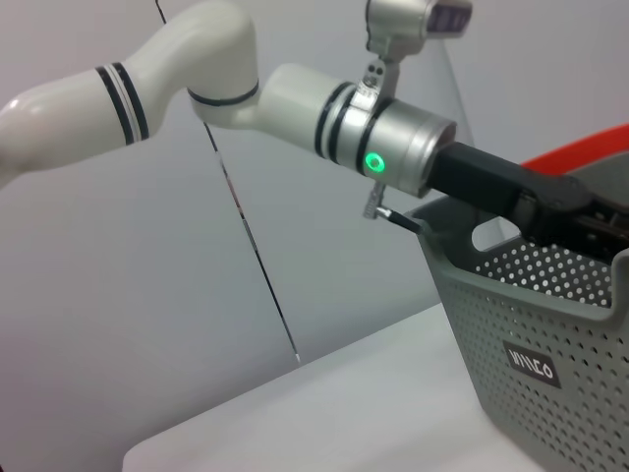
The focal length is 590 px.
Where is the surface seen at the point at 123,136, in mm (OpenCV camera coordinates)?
(-141, -73, 430)

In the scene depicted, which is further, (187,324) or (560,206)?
(187,324)

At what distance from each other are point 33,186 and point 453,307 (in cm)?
56.0

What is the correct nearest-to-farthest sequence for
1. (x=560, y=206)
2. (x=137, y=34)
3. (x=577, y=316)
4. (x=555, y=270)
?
(x=577, y=316)
(x=560, y=206)
(x=555, y=270)
(x=137, y=34)

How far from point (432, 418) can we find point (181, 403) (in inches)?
15.42

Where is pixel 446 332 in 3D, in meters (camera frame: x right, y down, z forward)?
(0.157, 0.117, 0.742)

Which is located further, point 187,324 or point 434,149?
point 187,324

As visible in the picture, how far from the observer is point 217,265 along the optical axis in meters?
0.82

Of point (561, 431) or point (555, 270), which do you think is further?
point (555, 270)

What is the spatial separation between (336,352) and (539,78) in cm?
43.2

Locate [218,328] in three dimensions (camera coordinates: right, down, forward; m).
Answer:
(-0.141, 0.125, 0.826)

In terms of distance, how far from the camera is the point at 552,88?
714mm

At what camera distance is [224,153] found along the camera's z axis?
32.11 inches

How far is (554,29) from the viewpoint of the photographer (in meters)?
0.68

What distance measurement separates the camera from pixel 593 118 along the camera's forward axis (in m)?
0.72

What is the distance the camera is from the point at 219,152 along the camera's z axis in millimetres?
814

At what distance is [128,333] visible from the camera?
79.1cm

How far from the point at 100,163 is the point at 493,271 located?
512mm

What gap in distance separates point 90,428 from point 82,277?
19.9cm

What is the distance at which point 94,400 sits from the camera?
78.7cm

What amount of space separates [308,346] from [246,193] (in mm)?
243

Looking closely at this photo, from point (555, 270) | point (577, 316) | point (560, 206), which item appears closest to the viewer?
point (577, 316)

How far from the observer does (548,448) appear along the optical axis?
40.8 cm
